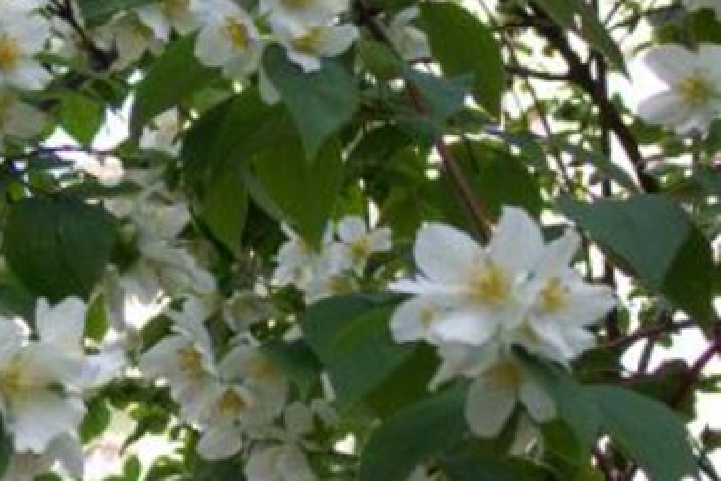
What's the depth to the white flower at column 468, row 281? Use mm. No need to be exact. Don't use digits.
Answer: Seven hundred eighteen millimetres.
How far from the camera would you say the white blossom cluster at column 499, row 313 is? Use mm. No need to be exact. Don't use digits.
Answer: Seven hundred nine millimetres.
Report the depth value at the spot at pixel column 462, row 305. Use mm. No need to be exact. Don't use digits.
Answer: Seven hundred ten millimetres.
